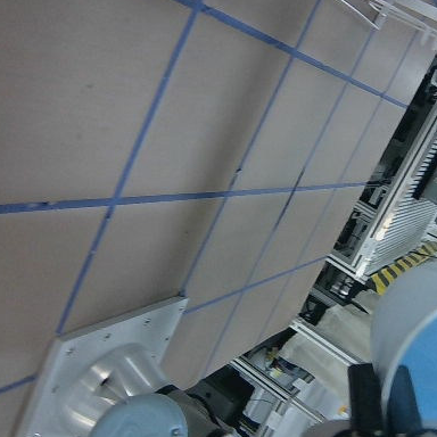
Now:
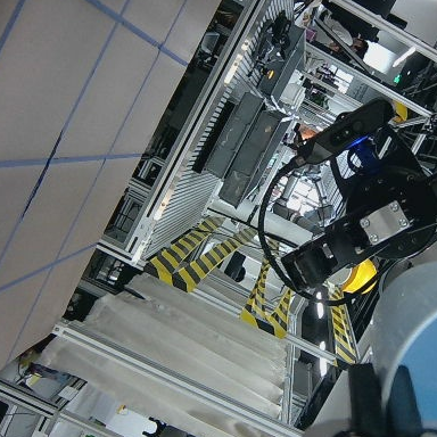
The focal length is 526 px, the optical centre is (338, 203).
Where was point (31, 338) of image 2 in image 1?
[274, 328]
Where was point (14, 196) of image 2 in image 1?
[269, 215]
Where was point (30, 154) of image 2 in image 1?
[281, 184]
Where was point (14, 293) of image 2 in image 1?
[265, 289]
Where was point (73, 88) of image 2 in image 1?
[313, 134]
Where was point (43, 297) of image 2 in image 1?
[285, 296]
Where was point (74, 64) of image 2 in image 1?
[315, 117]
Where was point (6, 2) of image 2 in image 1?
[272, 81]
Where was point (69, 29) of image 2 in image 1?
[312, 92]
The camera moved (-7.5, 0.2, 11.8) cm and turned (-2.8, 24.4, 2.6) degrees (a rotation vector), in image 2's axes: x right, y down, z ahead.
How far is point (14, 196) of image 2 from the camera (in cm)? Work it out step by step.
Match in image 1: (269, 215)
Lens distortion: small
Corrected for the turn = (269, 215) rotated by (2.8, -24.4, -2.6) degrees = (11, 198)
Parallax in x = 11 - 14 = -3 px, too small to triangulate
Depth by eye ≈ 75.3 cm
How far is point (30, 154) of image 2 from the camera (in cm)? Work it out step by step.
Match in image 1: (281, 184)
Lens distortion: small
Corrected for the turn = (281, 184) rotated by (2.8, -24.4, -2.6) degrees = (25, 162)
Parallax in y = 162 - 154 = 8 px, too small to triangulate
Depth by eye ≈ 73.3 cm
